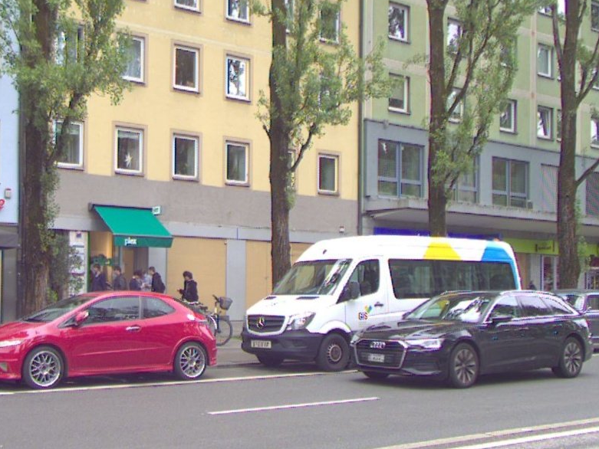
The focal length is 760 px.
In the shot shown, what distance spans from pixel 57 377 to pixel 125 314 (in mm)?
1451

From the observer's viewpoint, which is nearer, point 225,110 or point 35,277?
point 35,277

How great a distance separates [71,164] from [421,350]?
1449 centimetres

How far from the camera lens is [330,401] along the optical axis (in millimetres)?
9756

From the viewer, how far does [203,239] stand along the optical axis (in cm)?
2641

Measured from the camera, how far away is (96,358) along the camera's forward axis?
444 inches

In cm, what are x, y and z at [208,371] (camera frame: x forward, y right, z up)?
(1301, -156, -245)

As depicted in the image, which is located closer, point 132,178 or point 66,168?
point 66,168

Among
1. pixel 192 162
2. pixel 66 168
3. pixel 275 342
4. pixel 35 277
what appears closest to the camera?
pixel 275 342

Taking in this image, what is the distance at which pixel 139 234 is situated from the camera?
74.8 feet

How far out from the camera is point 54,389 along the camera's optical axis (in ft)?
33.6

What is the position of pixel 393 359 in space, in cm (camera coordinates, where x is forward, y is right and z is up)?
(1303, 151, -216)

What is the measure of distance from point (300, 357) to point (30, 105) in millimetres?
7954

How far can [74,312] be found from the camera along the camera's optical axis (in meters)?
11.0

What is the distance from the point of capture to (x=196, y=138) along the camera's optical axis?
26.4m

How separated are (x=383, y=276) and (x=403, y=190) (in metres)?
15.5

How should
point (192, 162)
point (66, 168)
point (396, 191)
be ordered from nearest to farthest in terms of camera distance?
point (66, 168) → point (192, 162) → point (396, 191)

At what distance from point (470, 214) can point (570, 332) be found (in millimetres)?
20441

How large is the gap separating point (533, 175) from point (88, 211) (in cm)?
2364

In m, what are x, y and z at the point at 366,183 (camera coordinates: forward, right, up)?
(31.75, 2.58, 1.58)

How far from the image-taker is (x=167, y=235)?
77.0ft

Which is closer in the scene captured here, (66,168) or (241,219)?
(66,168)

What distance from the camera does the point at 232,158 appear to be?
93.3ft
